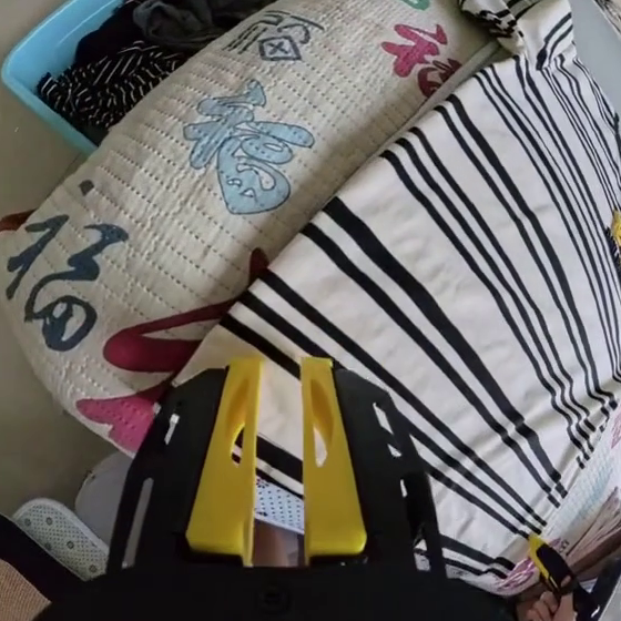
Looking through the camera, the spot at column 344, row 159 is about 193 mm away.
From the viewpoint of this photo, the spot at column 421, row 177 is 193 mm away.
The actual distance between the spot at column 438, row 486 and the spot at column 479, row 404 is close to 79 mm.
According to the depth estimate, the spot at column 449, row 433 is 226 mm from the camera.
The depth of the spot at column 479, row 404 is 234 mm.
